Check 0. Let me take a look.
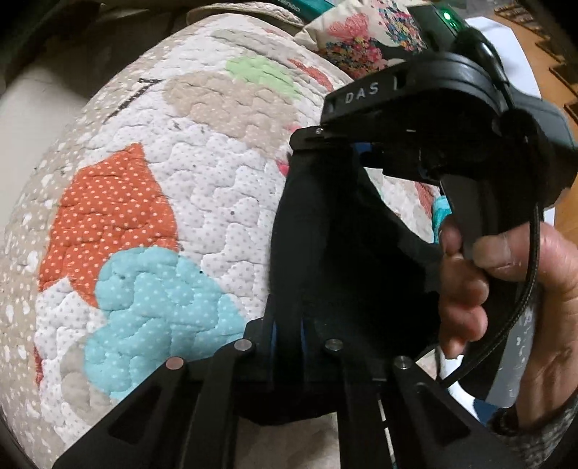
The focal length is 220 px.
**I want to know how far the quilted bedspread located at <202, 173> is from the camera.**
I'd estimate 5.2 inches.

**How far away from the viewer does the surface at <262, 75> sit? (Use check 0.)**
About 7.9 inches from the camera.

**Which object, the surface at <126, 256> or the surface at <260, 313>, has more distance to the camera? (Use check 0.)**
The more distant is the surface at <260, 313>.

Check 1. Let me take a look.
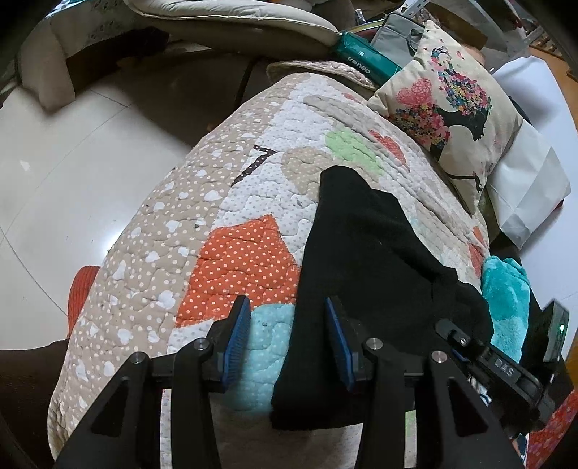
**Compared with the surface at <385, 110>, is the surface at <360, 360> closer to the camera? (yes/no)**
Yes

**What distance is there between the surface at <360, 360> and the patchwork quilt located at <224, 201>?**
About 5.9 inches.

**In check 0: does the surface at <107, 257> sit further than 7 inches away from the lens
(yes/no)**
No

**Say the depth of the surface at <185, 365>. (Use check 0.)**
Roughly 2.5 inches from the viewpoint.

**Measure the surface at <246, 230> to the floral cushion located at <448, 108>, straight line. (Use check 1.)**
Close to 19.2 inches.

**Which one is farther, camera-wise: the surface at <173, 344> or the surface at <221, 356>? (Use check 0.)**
The surface at <173, 344> is more distant.

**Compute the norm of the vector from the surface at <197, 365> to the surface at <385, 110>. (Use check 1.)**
About 20.3 inches, straight-line.

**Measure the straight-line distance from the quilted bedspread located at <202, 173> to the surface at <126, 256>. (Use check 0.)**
My estimate is 2.8 inches.

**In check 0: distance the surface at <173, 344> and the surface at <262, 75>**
10.5 inches or so.

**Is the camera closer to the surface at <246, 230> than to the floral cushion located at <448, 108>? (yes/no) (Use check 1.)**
Yes

